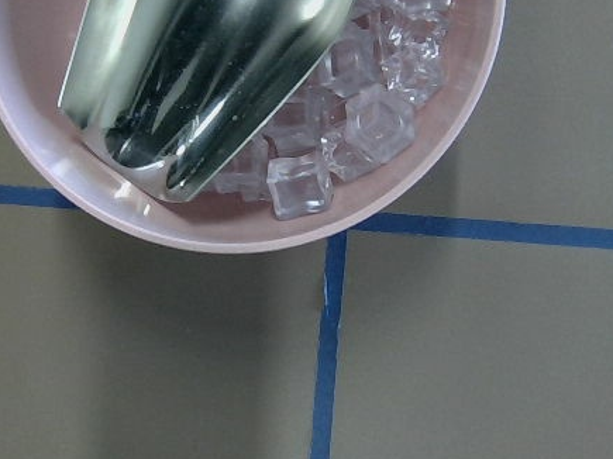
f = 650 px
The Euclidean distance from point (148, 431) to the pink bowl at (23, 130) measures 170 mm.
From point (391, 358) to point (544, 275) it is 88 mm.
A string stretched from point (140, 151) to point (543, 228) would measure 200 mm.
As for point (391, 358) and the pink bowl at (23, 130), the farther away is point (391, 358).
